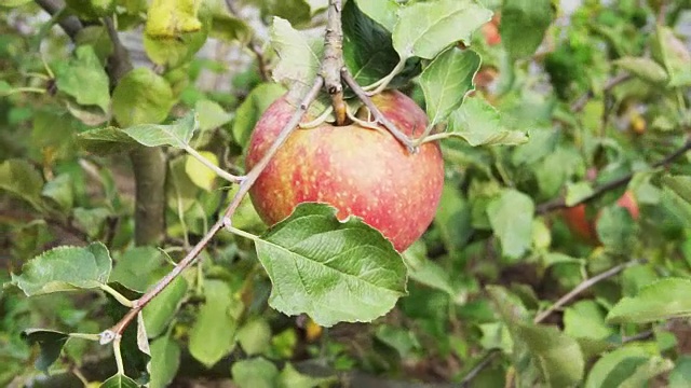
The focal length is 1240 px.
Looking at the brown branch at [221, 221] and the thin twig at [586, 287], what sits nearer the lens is the brown branch.
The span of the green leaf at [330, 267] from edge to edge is 1.6 inches.
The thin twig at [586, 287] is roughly 0.2 inches across.
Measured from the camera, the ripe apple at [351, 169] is 18.6 inches away.
